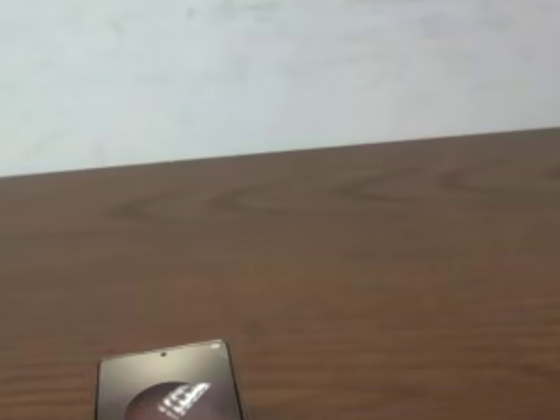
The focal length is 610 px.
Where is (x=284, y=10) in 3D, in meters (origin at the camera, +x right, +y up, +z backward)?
(0.002, 0.181, -0.566)

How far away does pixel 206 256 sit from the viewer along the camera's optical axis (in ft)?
1.50

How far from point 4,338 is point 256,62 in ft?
1.12

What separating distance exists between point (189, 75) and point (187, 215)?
5.72 inches

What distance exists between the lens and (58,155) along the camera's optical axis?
23.10 inches

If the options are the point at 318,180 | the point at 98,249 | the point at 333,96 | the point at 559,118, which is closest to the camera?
the point at 98,249

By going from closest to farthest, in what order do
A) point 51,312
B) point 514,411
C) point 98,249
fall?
point 514,411, point 51,312, point 98,249

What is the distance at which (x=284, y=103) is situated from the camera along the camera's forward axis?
60.7 centimetres

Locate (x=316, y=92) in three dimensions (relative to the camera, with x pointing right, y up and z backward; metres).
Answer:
(0.034, 0.114, -0.607)

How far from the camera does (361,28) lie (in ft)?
1.93

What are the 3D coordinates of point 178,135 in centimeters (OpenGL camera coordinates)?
(-10.2, 7.3, -59.9)

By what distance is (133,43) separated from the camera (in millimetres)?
554

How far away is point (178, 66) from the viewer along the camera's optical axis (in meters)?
0.57

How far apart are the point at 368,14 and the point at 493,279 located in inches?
11.25

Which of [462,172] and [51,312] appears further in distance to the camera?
[462,172]

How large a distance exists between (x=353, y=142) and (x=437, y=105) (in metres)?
0.09

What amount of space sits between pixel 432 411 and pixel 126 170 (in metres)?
0.39

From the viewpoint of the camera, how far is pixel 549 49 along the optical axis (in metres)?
0.64

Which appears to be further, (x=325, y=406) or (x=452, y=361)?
(x=452, y=361)

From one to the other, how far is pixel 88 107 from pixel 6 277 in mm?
203

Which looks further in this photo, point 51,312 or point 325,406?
point 51,312

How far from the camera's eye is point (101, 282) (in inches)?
16.77

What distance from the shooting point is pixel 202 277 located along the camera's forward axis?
0.43 m
